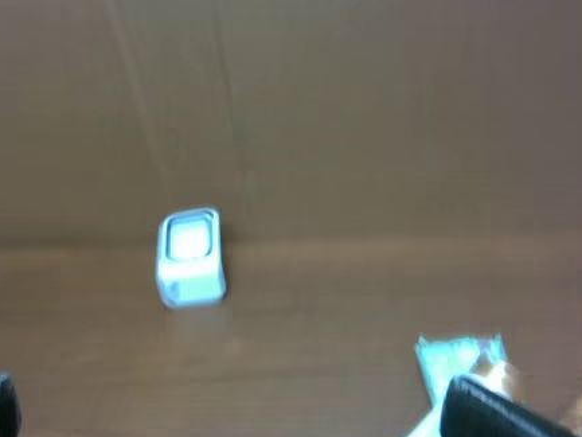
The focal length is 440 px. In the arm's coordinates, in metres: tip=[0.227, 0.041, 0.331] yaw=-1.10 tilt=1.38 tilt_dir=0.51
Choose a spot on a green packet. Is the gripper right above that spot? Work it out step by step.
Green packet: at (445, 356)
Going straight down, the gripper lands: below the picture
Offset right in the picture: about 0.166 m
Offset up in the picture: about 0.245 m
Picture right, in the arm's axes = (cos(yaw), sin(yaw)) = (cos(-1.10), sin(-1.10)) = (0.454, -0.891)
Picture up, in the arm's axes = (-sin(yaw), cos(yaw)) = (0.891, 0.454)
Move = offset right * picture right + offset up * picture up = 0.166 * (0.454, -0.891) + 0.245 * (0.891, 0.454) = (0.294, -0.037) m
New position = tip + move = (0.227, 0.041) + (0.294, -0.037) = (0.521, 0.004) m
Distance to move = sqrt(0.294^2 + (-0.037)^2) = 0.296 m
Lined up (within 0.02 m)? 0.296 >= 0.02, so no
